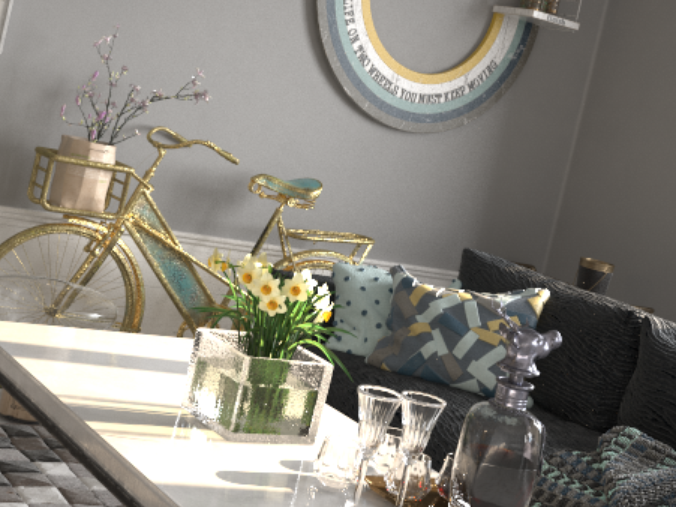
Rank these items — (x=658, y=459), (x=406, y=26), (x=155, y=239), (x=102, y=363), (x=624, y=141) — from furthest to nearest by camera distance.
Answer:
(x=624, y=141), (x=406, y=26), (x=155, y=239), (x=658, y=459), (x=102, y=363)

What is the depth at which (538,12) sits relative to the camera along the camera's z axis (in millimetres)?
5189

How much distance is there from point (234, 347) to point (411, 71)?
2574 mm

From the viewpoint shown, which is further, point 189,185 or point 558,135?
point 558,135

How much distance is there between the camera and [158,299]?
4892mm

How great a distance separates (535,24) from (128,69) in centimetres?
189

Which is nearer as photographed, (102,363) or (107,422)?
(107,422)

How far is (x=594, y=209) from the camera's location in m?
5.65

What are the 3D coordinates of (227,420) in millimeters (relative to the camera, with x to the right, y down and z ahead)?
(-217, 325, 2659)

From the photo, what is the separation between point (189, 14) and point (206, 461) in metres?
2.53

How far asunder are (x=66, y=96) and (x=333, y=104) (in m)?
1.07

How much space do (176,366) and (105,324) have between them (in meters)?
1.03

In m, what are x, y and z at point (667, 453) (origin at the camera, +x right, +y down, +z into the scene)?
(0.84, 0.51, 3.42)

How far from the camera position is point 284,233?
4858 millimetres

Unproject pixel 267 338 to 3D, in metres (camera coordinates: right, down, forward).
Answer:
(-0.14, 0.17, 2.72)

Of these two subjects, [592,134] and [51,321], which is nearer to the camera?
[51,321]

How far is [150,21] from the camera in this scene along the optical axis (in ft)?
15.2

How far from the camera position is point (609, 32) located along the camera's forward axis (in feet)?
18.6

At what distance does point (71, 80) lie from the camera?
14.8 ft

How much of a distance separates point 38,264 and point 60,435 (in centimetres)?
208

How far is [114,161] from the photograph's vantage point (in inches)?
174

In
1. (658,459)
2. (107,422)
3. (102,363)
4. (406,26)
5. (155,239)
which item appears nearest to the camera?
(107,422)

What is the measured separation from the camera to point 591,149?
5698mm
